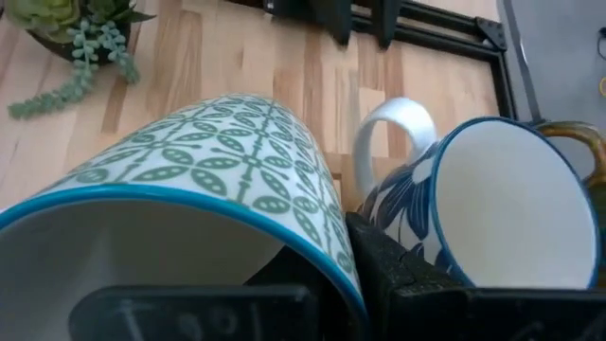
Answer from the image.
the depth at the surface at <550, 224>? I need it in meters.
0.152 meters
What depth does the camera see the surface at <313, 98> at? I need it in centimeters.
43.7 centimeters
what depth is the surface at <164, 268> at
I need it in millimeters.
124 millimeters
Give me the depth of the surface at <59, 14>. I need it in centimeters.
29.6 centimeters
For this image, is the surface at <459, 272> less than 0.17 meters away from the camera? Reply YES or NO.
YES
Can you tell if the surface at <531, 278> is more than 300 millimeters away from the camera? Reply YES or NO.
NO
